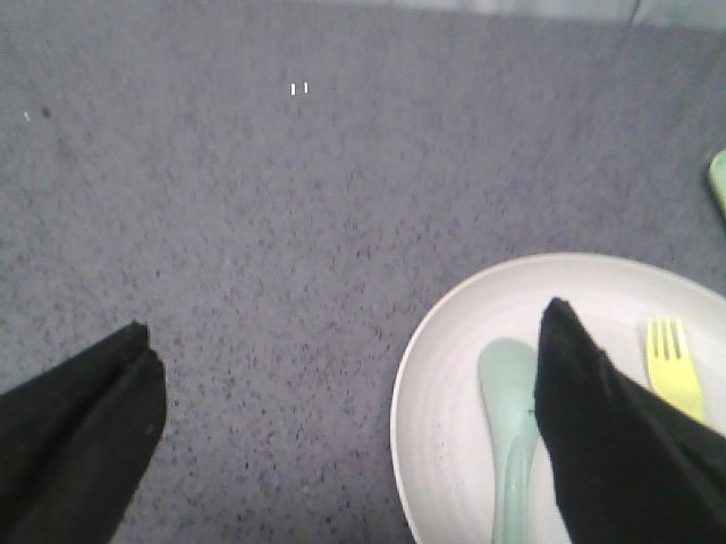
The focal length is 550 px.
Can you tell how far the spoon at <507, 387> is from the camera? Use centimeters. Just the number.
29.8

Looking at this photo, what's the depth of the spot at <252, 107>? Use centimeters. Just the number.
47.5

Work out whether the spot at <226, 183> or the fork at <670, 365> is the more distant one.
spot at <226, 183>

Quick one: depth of the spot at <398, 455>? Use centimeters. Just the number.
26.2

Estimate how far the fork at <670, 365> lies from the spot at <398, 455> in the physical scene. Use centimeters. Just the number.
17.2

